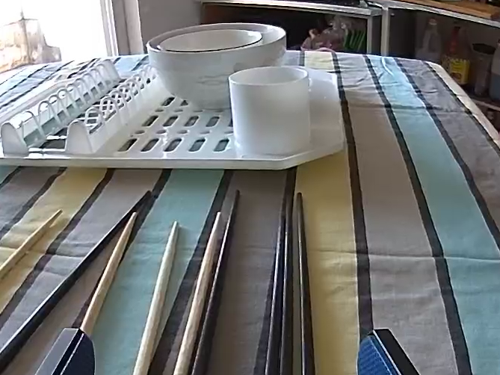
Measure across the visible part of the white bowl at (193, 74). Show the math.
Real span ≈ 13.0 cm
Edges: (157, 72), (280, 60)
Span in the image = √((280 - 157)² + (72 - 60)²) = 124 px
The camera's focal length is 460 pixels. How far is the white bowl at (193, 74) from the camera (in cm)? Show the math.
Distance = focal length × real span / span in the image = 460 × 13.0 / 124 = 48.2 cm
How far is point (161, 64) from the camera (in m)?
0.46
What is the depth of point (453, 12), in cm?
108.3
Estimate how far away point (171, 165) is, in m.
0.37
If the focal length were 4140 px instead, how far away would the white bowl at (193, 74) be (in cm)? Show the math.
Distance = focal length × real span / span in the image = 4140 × 13.0 / 124 = 434.0 cm
